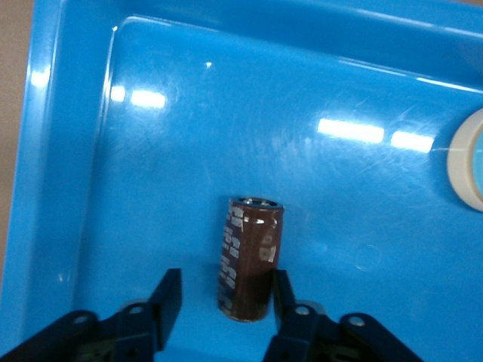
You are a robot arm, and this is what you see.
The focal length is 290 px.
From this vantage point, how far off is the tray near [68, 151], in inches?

About 6 inches.

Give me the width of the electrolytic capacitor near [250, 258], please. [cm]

About 3 centimetres.

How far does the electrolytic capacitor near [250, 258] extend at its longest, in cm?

About 7 centimetres.

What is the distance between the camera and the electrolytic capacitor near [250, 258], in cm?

About 15 centimetres.

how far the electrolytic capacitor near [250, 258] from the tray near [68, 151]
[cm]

About 11 centimetres.

